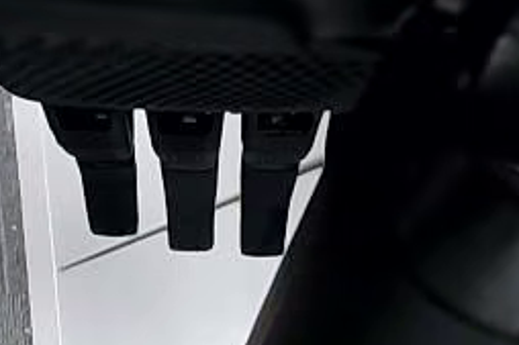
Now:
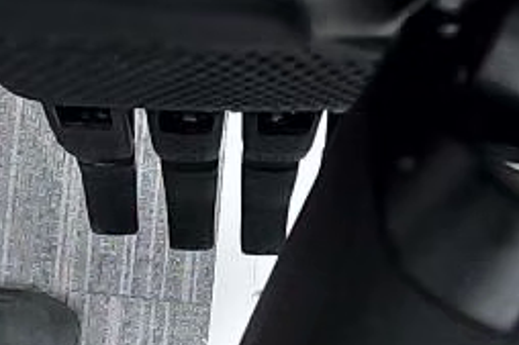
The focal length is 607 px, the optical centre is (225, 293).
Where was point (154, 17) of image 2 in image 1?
on the gripper
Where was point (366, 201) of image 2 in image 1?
on the gripper
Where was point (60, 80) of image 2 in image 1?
on the gripper
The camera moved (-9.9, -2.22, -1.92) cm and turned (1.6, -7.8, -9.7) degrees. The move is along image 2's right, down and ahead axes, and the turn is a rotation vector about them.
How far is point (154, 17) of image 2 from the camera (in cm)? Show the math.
Same point in image 1: it moves with the camera, so can't triangulate
Depth by eye ≈ 5.2 cm
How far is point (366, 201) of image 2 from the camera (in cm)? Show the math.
Same point in image 1: it moves with the camera, so can't triangulate
Depth by eye ≈ 4.2 cm
